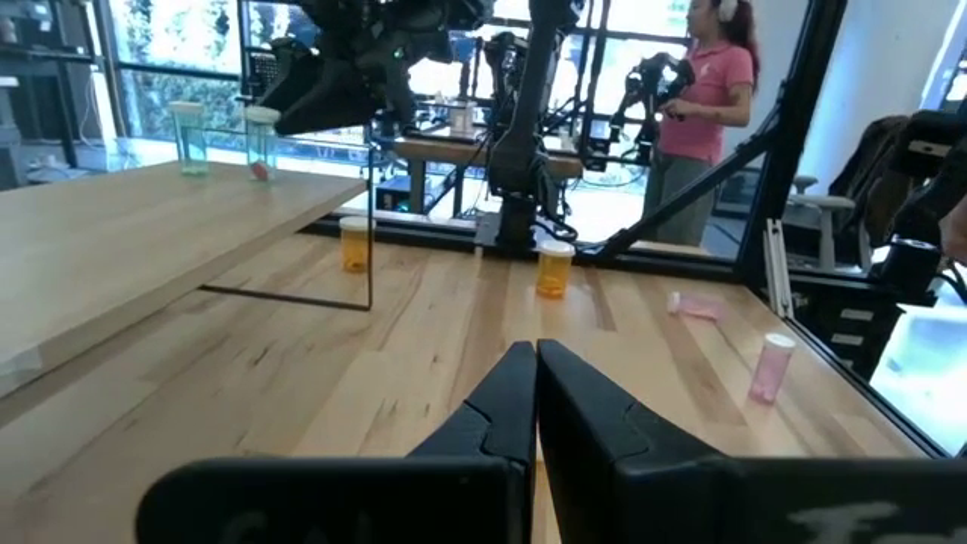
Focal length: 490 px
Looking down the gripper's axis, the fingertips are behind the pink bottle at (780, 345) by 29 cm.
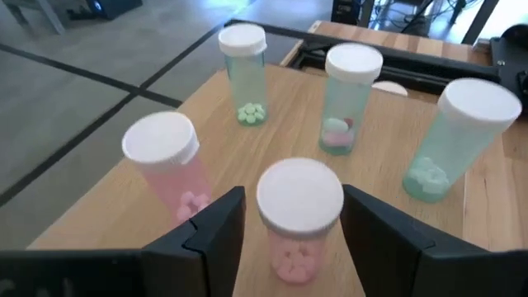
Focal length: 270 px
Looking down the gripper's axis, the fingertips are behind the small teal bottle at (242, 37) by 6 cm.
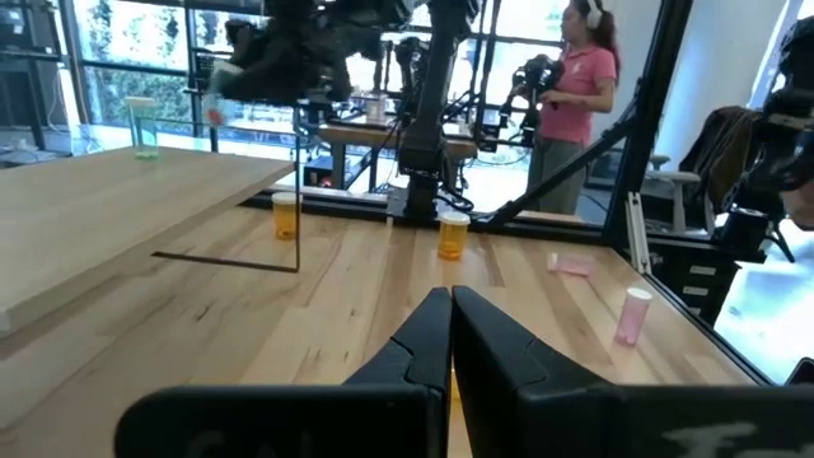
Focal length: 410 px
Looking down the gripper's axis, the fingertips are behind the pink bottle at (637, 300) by 29 cm.
